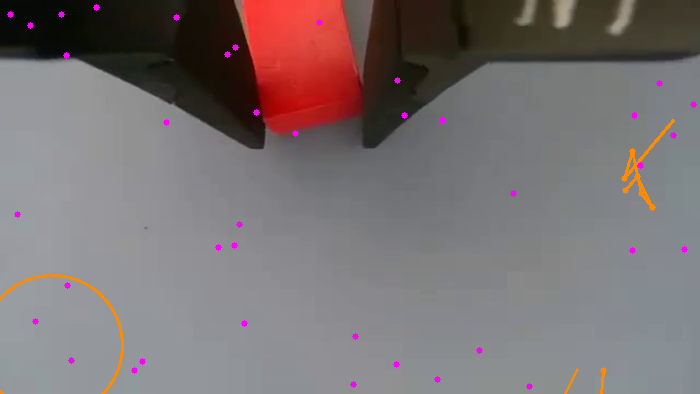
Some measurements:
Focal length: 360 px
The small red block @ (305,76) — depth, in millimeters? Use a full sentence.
The depth at the small red block @ (305,76) is 96 mm.
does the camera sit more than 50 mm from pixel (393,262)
yes
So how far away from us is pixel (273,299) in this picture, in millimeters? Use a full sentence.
As far as I can tell, pixel (273,299) is 112 mm from the camera.
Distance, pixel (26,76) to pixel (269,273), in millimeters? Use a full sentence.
The 3D distance between pixel (26,76) and pixel (269,273) comes to 120 mm.
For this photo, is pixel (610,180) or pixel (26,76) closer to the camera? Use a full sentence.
From the camera's viewpoint, the closer of pixel (610,180) and pixel (26,76) is pixel (610,180).
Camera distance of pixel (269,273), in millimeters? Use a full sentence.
From the viewpoint of this photo, pixel (269,273) is 113 mm away.
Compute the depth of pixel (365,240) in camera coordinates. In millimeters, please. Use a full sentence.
The estimated depth of pixel (365,240) from the camera is 112 mm.
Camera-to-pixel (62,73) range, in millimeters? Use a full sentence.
The distance between the lens and pixel (62,73) is 131 mm.
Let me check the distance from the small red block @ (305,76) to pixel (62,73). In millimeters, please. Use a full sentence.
The vector from the small red block @ (305,76) to pixel (62,73) has a length of 102 mm.
